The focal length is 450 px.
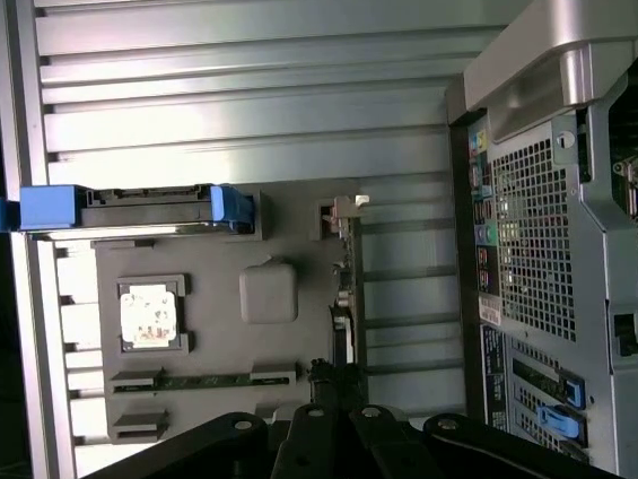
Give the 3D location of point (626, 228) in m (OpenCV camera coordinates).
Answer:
(0.143, -0.005, 0.209)

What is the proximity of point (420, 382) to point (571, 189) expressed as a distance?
212 millimetres

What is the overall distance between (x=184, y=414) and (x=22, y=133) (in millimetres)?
273

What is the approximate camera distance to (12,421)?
121.4cm

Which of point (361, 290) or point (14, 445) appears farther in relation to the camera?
point (14, 445)

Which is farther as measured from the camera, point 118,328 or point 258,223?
point 118,328

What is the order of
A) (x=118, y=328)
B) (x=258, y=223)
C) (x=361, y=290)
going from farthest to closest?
1. (x=118, y=328)
2. (x=258, y=223)
3. (x=361, y=290)

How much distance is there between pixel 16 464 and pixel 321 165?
1.396 metres

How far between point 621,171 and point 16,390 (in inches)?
57.67

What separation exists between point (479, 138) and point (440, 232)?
0.081m

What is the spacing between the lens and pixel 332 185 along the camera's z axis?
0.369 m

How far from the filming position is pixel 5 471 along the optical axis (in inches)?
48.04

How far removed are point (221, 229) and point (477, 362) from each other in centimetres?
24.1

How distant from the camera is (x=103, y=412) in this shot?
0.370m

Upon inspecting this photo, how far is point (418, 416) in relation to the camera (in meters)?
0.377

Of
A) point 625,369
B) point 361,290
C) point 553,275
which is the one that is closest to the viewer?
point 625,369

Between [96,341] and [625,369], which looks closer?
[625,369]

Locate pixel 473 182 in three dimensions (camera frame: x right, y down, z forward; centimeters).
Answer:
(12.1, -4.5, 35.2)

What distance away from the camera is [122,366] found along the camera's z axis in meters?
0.361

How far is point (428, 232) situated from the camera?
37.5cm

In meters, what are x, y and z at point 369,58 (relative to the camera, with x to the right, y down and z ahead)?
(0.042, -0.151, 0.372)

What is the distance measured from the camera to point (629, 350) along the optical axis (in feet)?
0.683

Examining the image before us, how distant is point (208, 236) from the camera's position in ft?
1.194
